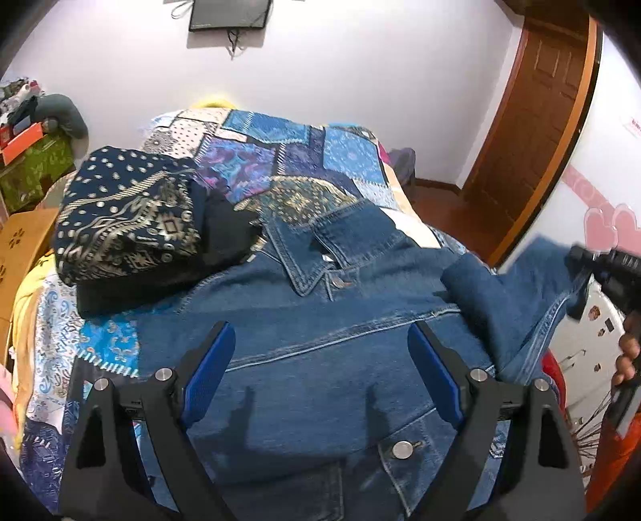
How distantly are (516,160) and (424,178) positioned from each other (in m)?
0.84

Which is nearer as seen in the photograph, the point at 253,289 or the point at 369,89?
the point at 253,289

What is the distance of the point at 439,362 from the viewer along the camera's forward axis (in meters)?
0.08

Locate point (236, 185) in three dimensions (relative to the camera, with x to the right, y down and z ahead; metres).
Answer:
(-0.157, -0.135, 0.418)

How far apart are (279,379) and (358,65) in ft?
5.04

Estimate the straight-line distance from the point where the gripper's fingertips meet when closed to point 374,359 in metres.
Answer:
0.09

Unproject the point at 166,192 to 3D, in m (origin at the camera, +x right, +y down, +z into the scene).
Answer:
(-0.184, -0.079, 0.243)

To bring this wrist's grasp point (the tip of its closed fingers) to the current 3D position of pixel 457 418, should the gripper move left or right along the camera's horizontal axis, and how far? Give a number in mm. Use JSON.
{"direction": "right", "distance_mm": 41}

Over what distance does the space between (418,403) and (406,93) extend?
171.1cm

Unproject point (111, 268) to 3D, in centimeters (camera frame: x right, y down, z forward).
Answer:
(-23.9, 1.1, 20.4)

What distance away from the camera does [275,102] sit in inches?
45.71

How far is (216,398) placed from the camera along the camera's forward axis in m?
0.17

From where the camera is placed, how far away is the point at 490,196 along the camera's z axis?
1.68 metres

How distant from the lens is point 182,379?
0.07 metres

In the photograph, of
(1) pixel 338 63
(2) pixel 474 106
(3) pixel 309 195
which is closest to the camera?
(3) pixel 309 195

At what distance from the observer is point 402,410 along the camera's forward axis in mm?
159

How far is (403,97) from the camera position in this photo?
130.0 centimetres

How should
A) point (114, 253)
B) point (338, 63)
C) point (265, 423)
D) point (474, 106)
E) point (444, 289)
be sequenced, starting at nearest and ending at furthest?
point (265, 423) < point (114, 253) < point (444, 289) < point (338, 63) < point (474, 106)

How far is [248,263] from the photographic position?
0.935ft

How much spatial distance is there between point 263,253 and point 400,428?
0.773ft

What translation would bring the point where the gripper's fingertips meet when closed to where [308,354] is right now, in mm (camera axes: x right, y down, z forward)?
(-12, 50, 76)

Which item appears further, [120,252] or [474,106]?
[474,106]

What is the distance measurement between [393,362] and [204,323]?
0.649ft

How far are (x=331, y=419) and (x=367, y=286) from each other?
0.16 metres

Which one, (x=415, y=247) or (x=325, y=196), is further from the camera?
(x=325, y=196)

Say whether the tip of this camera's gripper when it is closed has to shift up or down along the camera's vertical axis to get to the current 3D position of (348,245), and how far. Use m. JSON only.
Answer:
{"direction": "up", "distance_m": 0.052}

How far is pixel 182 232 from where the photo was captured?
0.23 metres
